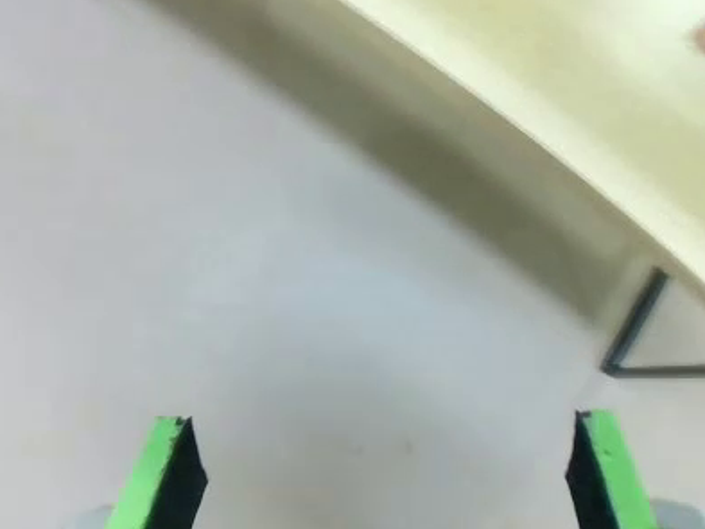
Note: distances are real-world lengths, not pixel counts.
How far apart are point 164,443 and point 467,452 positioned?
18.3cm

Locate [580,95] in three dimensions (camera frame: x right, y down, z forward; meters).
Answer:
(0.063, -0.047, 0.171)

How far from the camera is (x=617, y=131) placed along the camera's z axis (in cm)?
17.0

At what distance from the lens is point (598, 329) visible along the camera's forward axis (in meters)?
0.292

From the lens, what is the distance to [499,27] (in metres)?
0.174

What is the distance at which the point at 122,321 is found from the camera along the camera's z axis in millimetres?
299

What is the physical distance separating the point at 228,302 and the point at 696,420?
237mm

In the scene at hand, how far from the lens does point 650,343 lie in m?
0.293

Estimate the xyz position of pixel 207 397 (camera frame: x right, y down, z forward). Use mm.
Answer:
(-66, 60, 286)

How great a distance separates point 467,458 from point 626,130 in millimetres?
169

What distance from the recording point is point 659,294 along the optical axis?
11.59 inches

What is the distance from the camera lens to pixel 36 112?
33.2cm

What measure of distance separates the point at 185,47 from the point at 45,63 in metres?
0.087

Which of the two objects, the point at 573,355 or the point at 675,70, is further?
the point at 573,355

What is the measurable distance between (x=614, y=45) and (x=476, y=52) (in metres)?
0.044

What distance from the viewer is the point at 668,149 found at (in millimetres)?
169

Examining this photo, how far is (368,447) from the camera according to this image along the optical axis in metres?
0.280

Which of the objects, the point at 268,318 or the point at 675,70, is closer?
the point at 675,70

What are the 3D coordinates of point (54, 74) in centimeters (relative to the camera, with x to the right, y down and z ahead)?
(-17.0, -10.9, 33.7)

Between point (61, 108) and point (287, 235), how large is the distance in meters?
0.151

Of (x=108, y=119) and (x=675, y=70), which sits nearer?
(x=675, y=70)
